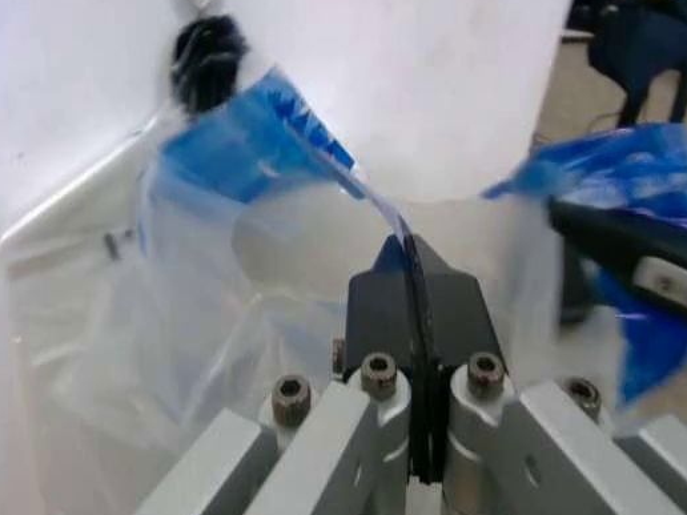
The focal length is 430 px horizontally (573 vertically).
> Find the distance between point <209, 23> and the camera. Reply in plain English.
The distance between the lens and point <209, 23> is 12.7 in.
> What's the distance to point <205, 55> from the camera position? Reply in plain English.
Point <205, 55> is at a depth of 12.8 in.
> Depth of point <607, 174> minus depth of point <606, 467>? Reply in plain English.
The depth of point <607, 174> exceeds that of point <606, 467> by 4.3 in.
> Can you tell how far point <388, 278> is from the camera? Reply in plain English.
In camera coordinates, point <388, 278> has a depth of 4.8 in.
> Range to point <582, 5>? Reply in plain English.
Point <582, 5> appears at a camera distance of 38.8 in.
> Say whether point <498, 168> is located less than 10 in from the camera that shot this. Reply YES or NO.
NO
> Distance from point <607, 174> to point <388, 278>? Reply in plain English.
Taking depth into account, point <388, 278> and point <607, 174> are 4.4 in apart.
